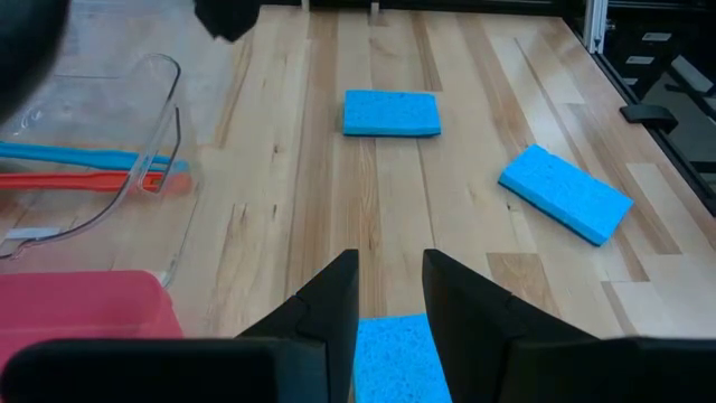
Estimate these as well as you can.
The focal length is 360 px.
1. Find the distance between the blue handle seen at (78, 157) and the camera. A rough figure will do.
12 inches
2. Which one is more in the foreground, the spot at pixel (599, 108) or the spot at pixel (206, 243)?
the spot at pixel (206, 243)
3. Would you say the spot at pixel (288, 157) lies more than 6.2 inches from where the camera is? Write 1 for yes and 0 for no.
1
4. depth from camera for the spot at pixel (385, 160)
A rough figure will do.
14 inches
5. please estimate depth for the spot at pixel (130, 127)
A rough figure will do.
13 inches
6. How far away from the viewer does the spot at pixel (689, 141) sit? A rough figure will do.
68 inches
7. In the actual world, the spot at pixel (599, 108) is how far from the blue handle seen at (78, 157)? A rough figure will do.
21 inches
